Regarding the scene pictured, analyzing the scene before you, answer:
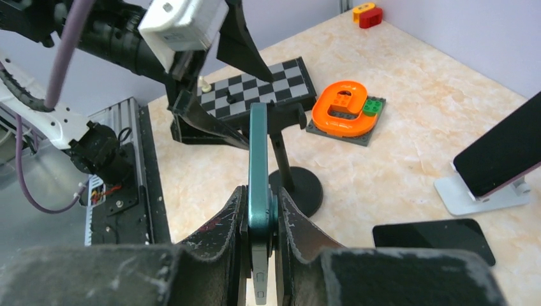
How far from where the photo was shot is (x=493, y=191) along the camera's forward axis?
35.6 cm

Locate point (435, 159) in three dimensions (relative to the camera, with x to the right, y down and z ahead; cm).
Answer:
(28.6, 0.7, 47.6)

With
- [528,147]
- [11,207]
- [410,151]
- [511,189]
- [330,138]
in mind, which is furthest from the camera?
[11,207]

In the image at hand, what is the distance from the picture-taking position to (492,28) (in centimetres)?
51.2

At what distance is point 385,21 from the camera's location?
0.767 metres

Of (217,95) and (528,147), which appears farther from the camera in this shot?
(217,95)

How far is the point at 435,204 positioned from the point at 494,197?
81 millimetres

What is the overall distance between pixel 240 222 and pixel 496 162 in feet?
1.305

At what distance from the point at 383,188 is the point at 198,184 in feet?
1.156

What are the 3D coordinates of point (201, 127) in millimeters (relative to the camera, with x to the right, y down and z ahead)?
(-64, -25, 254)

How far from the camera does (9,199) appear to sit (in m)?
0.667

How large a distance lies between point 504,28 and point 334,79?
32.3cm

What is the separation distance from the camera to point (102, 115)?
0.806 metres

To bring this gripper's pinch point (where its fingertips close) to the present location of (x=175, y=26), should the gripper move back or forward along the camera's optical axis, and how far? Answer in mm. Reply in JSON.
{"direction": "forward", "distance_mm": 28}

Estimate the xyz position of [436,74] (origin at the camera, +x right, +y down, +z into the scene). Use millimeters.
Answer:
(361, -175, 597)

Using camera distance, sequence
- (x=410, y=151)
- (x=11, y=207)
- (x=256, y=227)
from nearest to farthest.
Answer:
(x=256, y=227) → (x=410, y=151) → (x=11, y=207)

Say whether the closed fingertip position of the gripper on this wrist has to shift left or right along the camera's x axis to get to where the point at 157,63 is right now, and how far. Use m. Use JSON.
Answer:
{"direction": "left", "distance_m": 0.097}

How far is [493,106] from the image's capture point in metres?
0.512

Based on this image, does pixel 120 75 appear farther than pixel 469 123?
Yes

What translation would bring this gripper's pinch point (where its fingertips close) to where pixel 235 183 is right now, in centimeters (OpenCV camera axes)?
(-6.7, 3.6, 40.1)

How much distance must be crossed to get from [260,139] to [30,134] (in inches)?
36.74

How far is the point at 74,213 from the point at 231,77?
474 mm

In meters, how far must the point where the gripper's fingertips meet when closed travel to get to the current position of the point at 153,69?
0.174

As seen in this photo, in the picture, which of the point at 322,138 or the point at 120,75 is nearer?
the point at 322,138

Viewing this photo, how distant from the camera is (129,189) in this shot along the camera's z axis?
590mm

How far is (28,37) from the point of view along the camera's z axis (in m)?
0.248

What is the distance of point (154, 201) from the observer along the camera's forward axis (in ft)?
1.884
